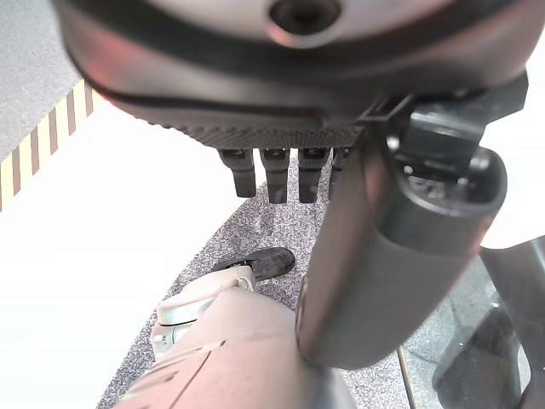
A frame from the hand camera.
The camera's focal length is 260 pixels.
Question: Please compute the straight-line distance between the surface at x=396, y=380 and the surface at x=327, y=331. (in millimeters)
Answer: That's roughly 664 millimeters.

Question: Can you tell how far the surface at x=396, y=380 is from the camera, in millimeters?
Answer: About 603 millimeters from the camera.

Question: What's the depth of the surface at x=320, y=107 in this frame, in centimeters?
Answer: It's roughly 5.5 centimeters from the lens.

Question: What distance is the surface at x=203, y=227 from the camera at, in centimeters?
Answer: It's about 58.8 centimeters away.

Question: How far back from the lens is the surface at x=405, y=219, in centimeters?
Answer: I'd say 5.2 centimeters.

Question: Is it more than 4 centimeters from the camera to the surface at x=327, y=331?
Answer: Yes.

